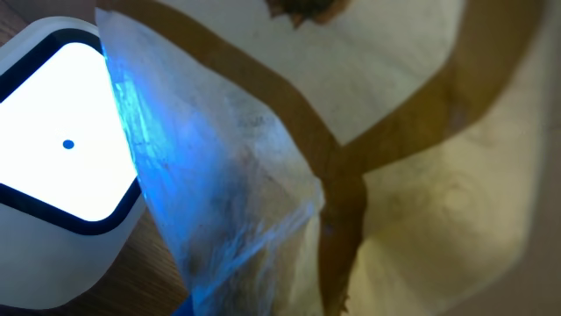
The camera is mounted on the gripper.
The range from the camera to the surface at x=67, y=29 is 13.1 cm.
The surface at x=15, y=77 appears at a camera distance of 11.6 cm.
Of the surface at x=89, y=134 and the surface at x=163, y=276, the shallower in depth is the surface at x=89, y=134.
